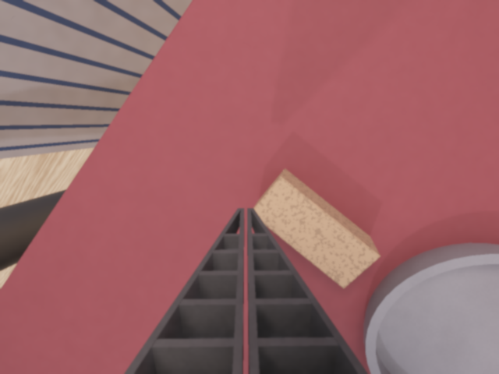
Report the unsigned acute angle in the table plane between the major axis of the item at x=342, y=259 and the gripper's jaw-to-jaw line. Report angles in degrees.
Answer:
37
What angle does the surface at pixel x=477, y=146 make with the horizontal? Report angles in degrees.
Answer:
0
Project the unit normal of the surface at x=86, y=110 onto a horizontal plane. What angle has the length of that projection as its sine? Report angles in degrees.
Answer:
90
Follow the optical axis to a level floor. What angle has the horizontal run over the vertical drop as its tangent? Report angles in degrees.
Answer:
19
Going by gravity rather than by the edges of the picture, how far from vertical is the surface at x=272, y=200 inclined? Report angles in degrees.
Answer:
90
